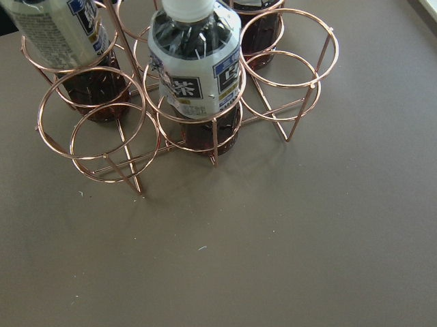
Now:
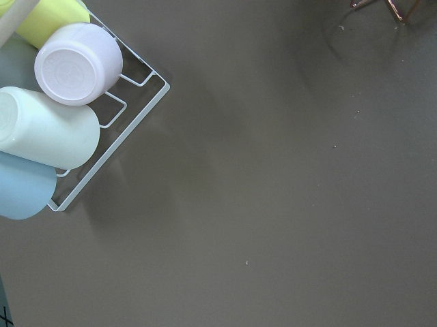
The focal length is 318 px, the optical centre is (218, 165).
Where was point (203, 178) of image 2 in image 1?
out of view
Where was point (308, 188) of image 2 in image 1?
out of view
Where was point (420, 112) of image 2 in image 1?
[142, 304]
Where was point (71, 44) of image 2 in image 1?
out of view
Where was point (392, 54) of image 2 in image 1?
[126, 230]
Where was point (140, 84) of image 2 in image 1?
out of view
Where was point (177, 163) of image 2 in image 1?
out of view
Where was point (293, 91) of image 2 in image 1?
[11, 264]
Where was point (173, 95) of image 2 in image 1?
out of view
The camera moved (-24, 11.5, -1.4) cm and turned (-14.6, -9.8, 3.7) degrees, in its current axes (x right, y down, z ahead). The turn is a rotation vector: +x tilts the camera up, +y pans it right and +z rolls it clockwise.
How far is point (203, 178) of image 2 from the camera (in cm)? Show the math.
Same point in image 1: out of view, so can't triangulate
Estimated depth ≈ 39.9 cm
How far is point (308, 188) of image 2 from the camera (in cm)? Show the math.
Same point in image 1: out of view, so can't triangulate
Estimated depth ≈ 37.3 cm
